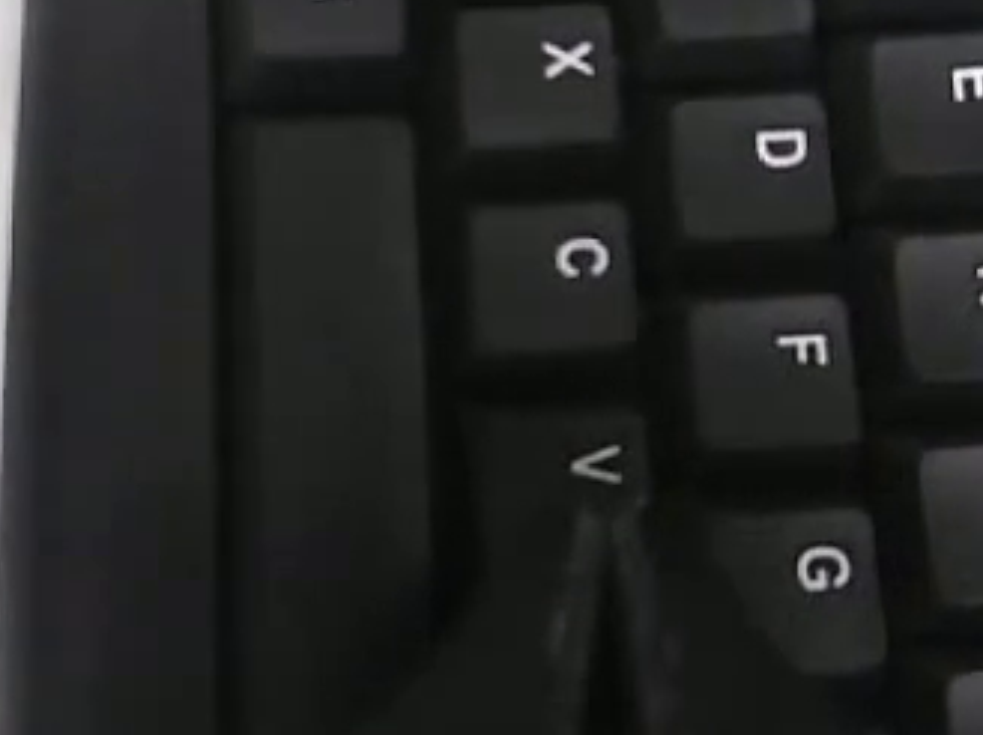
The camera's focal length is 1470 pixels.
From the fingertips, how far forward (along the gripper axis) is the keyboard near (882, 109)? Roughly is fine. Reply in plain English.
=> Counting only the direction the gripper points, the keyboard near (882, 109) is ahead of the jaw tips by 0.03 m.
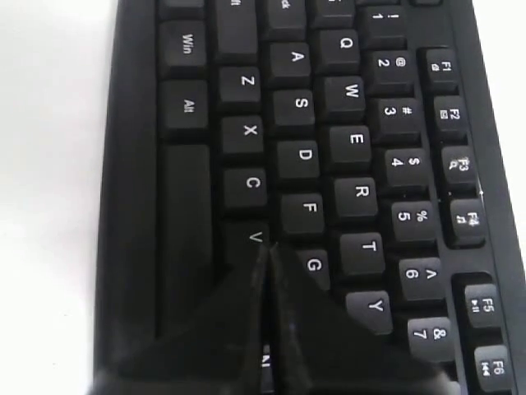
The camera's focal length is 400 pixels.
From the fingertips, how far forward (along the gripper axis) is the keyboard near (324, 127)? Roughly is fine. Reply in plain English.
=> Counting only the direction the gripper points, the keyboard near (324, 127) is ahead of the jaw tips by 0.04 m.
